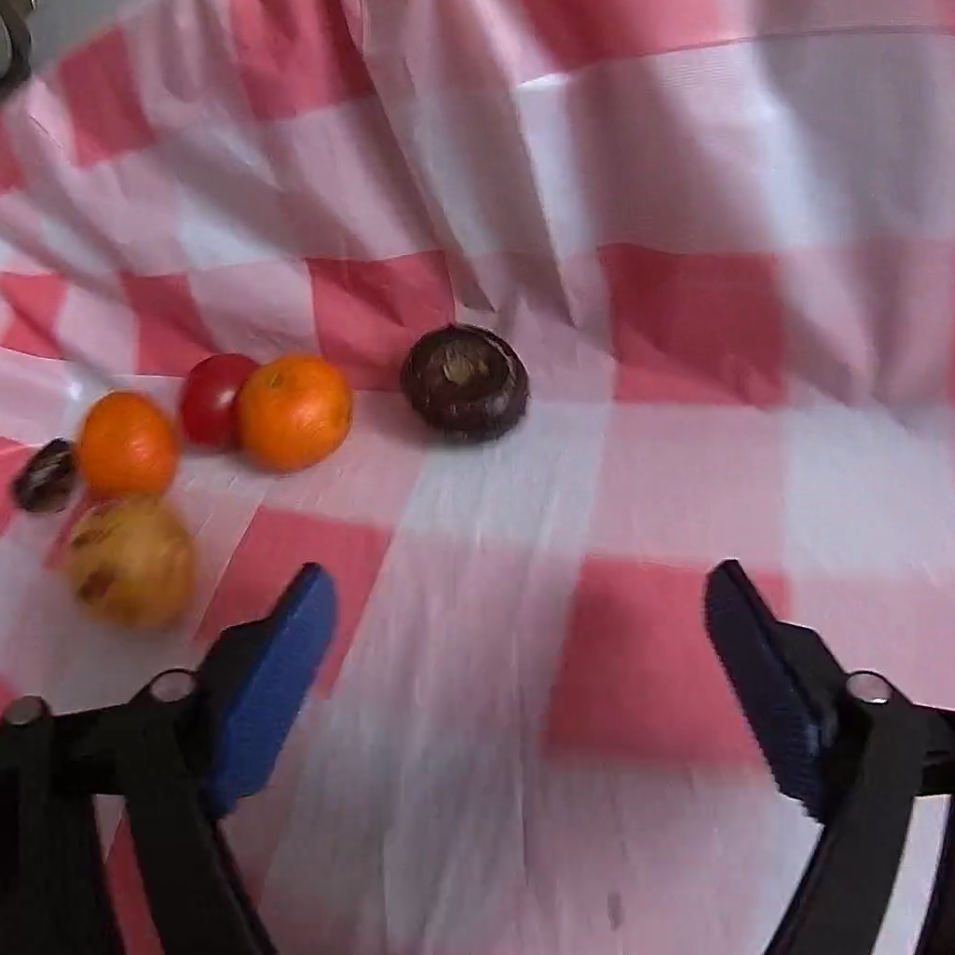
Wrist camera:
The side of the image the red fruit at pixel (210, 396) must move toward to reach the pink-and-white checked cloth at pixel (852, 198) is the right.
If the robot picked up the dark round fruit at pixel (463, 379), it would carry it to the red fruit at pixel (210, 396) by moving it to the left in the frame.
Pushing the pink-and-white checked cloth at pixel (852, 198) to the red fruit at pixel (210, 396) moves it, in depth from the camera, farther
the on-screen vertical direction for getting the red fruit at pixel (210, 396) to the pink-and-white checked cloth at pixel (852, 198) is up
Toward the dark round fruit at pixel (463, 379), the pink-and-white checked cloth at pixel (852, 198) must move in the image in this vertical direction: down.
